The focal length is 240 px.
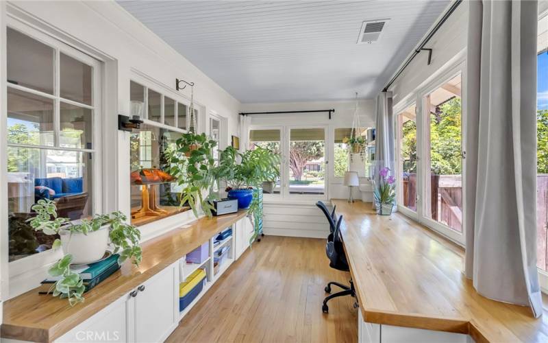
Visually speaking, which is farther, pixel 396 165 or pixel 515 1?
pixel 396 165

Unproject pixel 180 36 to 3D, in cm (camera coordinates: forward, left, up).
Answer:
(209, 82, 118)

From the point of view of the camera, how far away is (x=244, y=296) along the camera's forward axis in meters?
2.38

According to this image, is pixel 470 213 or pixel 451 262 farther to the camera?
pixel 451 262

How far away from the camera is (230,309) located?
2176mm

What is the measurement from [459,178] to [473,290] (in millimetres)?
1025

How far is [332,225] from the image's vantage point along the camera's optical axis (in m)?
2.30

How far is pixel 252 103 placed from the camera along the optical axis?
4.44 metres

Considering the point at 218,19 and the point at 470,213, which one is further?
the point at 218,19

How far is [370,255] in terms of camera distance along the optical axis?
60.4 inches

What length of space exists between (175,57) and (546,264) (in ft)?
9.88

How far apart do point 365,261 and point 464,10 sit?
174 centimetres

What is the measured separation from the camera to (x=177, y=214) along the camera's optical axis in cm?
246

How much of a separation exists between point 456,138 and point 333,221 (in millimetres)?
1212

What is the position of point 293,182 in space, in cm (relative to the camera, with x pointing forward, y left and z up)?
(448, -36, -20)

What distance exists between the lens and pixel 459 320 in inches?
34.6

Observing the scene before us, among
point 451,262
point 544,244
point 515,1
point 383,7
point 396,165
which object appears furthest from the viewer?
point 396,165

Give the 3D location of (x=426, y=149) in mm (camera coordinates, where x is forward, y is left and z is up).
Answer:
(2330, -1481, 216)

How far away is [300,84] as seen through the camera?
3340mm

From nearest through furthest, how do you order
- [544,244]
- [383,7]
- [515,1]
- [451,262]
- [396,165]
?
[515,1] < [544,244] < [451,262] < [383,7] < [396,165]

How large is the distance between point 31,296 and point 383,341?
1.59m

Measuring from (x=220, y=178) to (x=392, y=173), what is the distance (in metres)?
2.01

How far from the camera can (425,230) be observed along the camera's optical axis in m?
2.15
